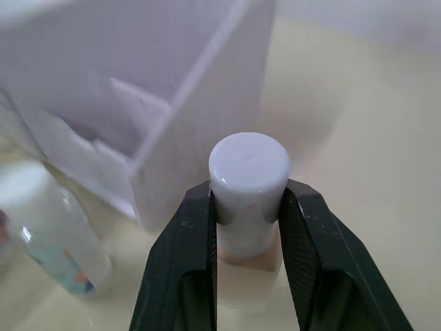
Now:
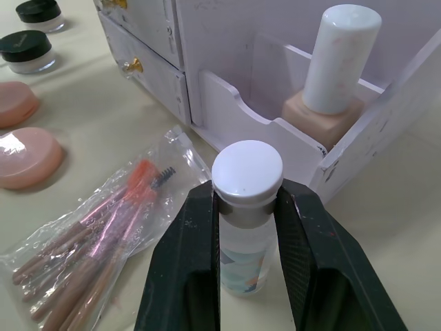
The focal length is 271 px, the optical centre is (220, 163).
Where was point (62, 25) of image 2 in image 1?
out of view
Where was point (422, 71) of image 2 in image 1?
[194, 89]
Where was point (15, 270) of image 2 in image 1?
out of view
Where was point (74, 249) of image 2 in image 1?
out of view
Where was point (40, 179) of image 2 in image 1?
out of view
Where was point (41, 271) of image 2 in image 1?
out of view
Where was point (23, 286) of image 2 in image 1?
out of view
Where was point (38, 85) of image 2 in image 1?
out of view
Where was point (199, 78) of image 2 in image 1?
[34, 110]
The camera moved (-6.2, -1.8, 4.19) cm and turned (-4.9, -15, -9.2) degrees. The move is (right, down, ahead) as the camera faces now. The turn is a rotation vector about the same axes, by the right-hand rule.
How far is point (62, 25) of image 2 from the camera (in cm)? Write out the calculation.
Same point in image 1: out of view, so can't triangulate
Depth ≈ 37.4 cm
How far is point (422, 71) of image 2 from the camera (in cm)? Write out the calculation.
Same point in image 1: (194, 89)
Lens distortion: small
With the camera's turn undone = (194, 89) rotated by (4.9, 15, 9.2) degrees = (280, 65)
Shift in x = 280 - 422 = -142 px
Pixels from centre = 280 - 220 = 60 px
Depth = (focal length * move right - pixels from centre * move ahead) / shift = (271 * (-6.2) - 60 * 4.19) / (-142) = (-1680.2 - 251.4) / (-142) = -1931.6 / (-142) = 13.6 cm
